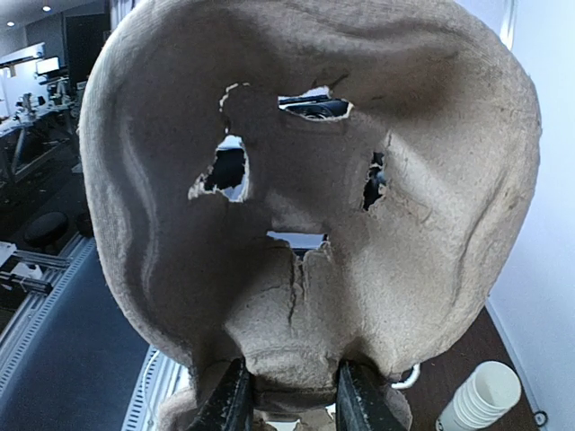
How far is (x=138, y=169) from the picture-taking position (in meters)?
0.058

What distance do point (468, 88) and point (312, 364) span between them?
0.273 feet

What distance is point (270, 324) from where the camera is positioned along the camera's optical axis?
86 millimetres

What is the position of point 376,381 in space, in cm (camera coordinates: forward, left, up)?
(8.0, -2.6, -5.1)

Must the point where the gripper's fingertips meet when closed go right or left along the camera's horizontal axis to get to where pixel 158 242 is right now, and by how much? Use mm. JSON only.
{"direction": "left", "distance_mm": 33}

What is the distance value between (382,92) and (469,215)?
3.8 centimetres

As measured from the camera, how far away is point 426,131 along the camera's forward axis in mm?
73

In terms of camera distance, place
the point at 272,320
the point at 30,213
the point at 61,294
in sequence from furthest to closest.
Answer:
the point at 30,213 > the point at 61,294 > the point at 272,320

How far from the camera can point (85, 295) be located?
66.7 cm

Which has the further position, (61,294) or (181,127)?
(61,294)

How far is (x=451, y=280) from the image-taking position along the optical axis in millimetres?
70

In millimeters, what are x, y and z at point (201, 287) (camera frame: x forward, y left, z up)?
(84, 26, -22)

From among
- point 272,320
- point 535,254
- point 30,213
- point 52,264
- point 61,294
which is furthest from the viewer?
point 30,213

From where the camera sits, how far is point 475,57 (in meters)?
0.050

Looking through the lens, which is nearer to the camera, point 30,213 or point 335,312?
point 335,312

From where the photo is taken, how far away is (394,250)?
0.283 ft

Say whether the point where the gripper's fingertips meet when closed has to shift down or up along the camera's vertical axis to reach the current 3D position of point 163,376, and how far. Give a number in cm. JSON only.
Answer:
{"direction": "down", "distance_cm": 27.4}

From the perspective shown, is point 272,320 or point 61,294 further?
point 61,294

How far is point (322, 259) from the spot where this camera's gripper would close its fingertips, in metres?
0.041

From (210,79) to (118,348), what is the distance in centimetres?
69.4

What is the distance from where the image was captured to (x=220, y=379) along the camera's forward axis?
0.079 meters

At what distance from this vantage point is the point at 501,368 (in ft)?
1.191

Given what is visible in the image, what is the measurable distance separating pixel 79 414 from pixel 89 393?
0.052 meters

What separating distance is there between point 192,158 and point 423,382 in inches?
25.49

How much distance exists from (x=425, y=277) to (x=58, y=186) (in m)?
3.308

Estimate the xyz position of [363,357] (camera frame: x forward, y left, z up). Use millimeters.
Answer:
(84, -22, -44)

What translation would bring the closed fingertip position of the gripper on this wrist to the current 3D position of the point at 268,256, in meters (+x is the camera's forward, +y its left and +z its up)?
(0.006, 0.009, 0.041)
